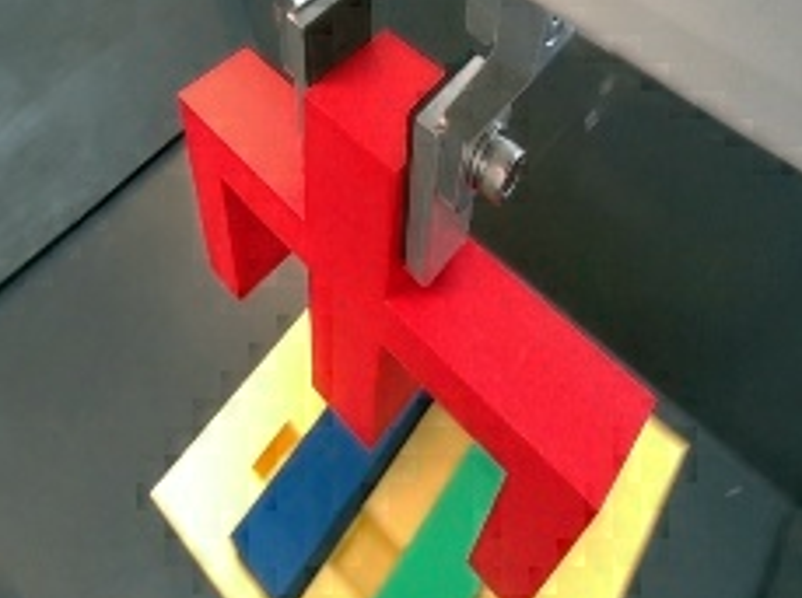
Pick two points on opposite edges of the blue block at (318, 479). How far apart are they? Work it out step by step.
Physical size ≈ 4.5 cm
Opposite edges: (287, 458), (359, 507)
Size in pixels = √((359 - 287)² + (507 - 458)²) = 87 px
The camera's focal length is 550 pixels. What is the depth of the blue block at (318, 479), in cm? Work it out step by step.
Depth = focal length × physical size / size in pixels = 550 × 4.5 / 87 = 28.4 cm
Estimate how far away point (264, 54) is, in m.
0.57
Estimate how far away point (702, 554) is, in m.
0.36
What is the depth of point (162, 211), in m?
0.49
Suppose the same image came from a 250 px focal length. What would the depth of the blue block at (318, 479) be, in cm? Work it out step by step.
Depth = focal length × physical size / size in pixels = 250 × 4.5 / 87 = 12.9 cm
